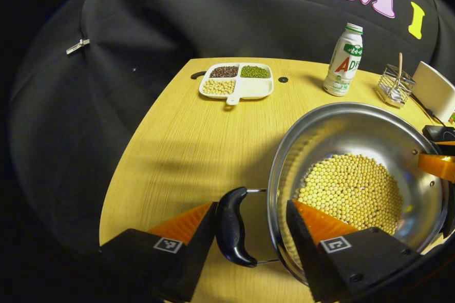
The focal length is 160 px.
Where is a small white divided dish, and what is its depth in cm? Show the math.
Position in the image: (253, 88)
Endpoints: (200, 83), (273, 83)
Size in pixels = 273 - 200 = 73 px
Actual size ≈ 16.4 cm
Distance = focal length × actual size / size in pixels = 160 × 16.4 / 73 = 35.9 cm
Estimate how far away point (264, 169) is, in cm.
21.9
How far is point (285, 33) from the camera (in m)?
0.472
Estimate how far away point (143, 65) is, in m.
0.493
